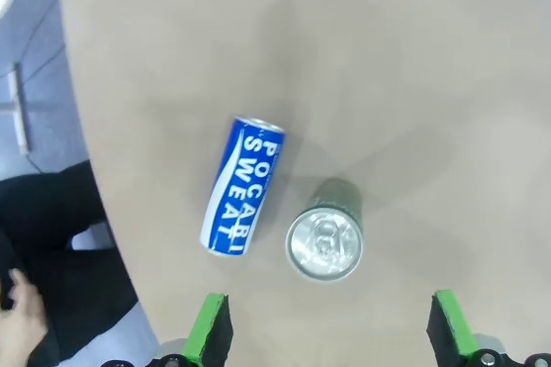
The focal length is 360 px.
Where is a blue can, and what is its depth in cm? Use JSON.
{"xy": [255, 141], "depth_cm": 31.4}
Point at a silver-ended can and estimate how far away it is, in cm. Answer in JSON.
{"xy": [325, 240], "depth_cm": 23.8}
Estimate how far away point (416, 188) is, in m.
0.349
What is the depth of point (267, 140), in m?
0.317
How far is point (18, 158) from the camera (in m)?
1.452
